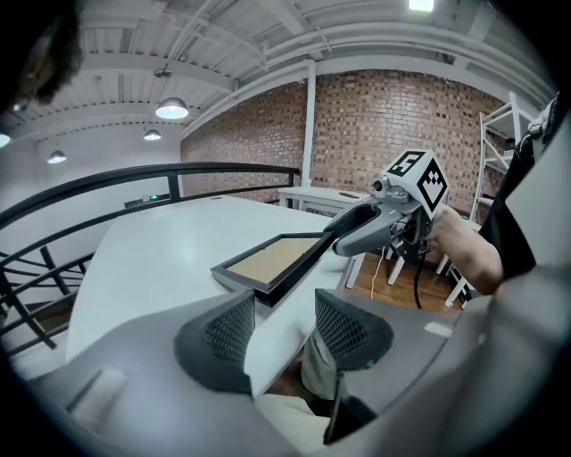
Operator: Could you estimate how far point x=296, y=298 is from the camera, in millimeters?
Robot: Looks like 157 mm.
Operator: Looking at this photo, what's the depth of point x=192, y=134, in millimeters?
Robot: It's about 3432 mm away.
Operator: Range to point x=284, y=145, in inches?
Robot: 76.6 in.
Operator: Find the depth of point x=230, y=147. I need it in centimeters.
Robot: Roughly 260.7 cm.
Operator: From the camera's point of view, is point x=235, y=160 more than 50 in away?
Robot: yes
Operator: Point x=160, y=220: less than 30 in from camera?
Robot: yes
